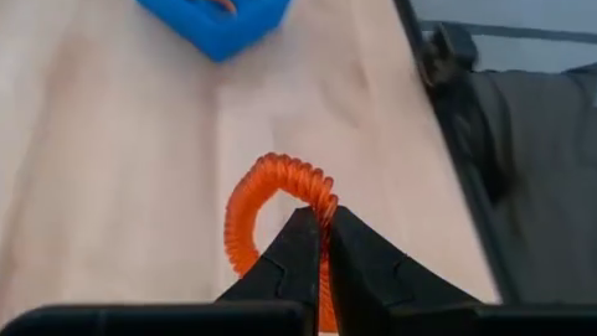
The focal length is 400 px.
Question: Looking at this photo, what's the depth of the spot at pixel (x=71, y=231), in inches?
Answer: 10.6 in

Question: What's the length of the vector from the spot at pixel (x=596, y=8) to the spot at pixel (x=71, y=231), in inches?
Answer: 102.0 in

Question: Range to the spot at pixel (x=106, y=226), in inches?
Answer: 10.8 in

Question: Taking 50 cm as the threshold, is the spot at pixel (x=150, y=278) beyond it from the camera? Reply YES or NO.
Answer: NO

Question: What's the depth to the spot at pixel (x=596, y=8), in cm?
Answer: 205.3 cm

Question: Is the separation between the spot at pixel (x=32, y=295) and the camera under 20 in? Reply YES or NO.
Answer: YES

